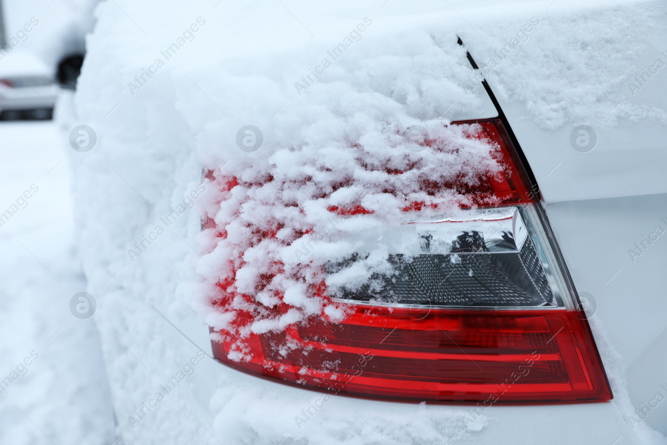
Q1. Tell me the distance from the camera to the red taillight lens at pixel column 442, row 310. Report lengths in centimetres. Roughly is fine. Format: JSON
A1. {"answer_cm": 45}

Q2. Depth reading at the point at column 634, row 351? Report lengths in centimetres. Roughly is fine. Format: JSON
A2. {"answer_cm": 46}

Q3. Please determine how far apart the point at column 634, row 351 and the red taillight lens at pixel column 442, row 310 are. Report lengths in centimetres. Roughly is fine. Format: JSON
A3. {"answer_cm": 19}

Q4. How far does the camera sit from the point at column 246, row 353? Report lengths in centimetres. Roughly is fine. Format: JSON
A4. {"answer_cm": 51}

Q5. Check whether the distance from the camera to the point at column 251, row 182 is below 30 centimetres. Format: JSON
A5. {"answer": false}

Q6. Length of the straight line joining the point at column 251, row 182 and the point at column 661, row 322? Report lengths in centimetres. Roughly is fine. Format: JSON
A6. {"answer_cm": 42}

